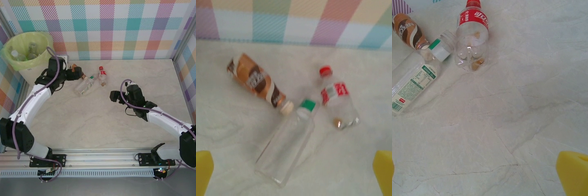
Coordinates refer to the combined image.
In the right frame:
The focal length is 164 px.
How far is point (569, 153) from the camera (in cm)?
8.4
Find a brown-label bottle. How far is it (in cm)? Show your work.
Pixel: (409, 31)
Opposite edges: (401, 39), (417, 25)
Apparent span = √((417 − 401)² + (39 − 25)²) = 21 px
Actual span ≈ 5.2 cm
Depth = focal length × actual span ÷ apparent span = 164 × 5.2 ÷ 21 = 40.6 cm
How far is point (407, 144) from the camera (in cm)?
32.0
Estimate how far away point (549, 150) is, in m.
0.209
